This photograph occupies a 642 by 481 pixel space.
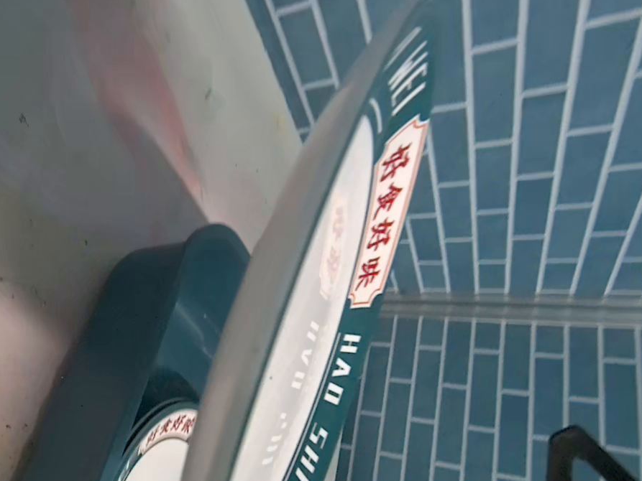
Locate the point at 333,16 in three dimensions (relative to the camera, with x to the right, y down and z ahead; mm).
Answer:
(2, -201, 536)

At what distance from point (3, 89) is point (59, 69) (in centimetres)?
4.3

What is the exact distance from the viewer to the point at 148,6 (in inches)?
13.41

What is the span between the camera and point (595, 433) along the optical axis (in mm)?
830

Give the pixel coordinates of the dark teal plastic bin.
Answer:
(88,406)

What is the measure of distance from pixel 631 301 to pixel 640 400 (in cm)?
13.6

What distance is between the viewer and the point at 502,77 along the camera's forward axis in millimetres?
586

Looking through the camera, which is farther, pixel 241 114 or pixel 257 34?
pixel 257 34

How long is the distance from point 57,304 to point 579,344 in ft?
2.794

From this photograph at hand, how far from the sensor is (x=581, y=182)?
702 millimetres

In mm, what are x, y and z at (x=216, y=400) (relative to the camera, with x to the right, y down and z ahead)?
(-16, 23, 72)

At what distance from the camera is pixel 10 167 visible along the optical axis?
219 millimetres

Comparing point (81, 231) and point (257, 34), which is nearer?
point (81, 231)

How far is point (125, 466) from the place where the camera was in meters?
0.254

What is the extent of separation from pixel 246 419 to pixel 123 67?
29.8cm

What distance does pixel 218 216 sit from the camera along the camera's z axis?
43.0cm

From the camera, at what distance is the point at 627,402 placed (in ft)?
2.779

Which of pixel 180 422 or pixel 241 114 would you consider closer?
pixel 180 422
